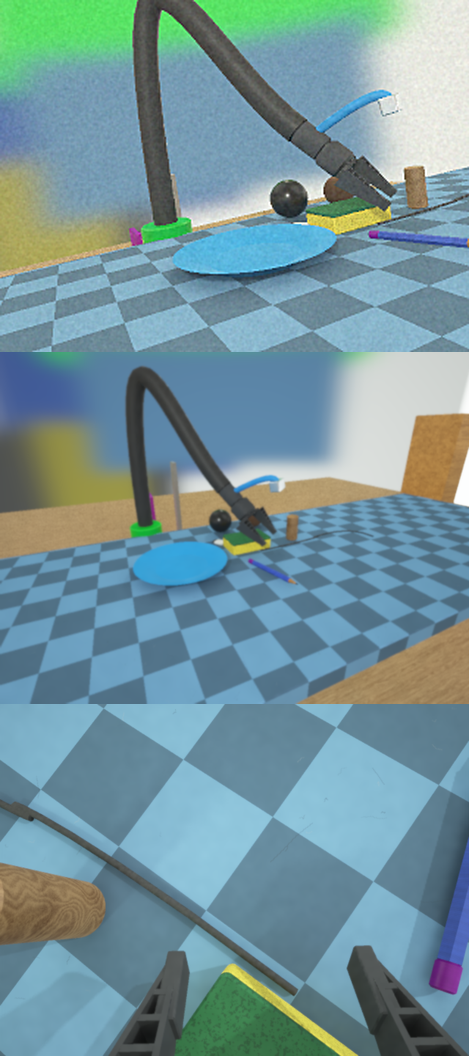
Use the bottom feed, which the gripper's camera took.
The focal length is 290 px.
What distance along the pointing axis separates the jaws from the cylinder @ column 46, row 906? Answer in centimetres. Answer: 1.2 cm
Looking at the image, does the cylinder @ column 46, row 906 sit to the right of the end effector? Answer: no
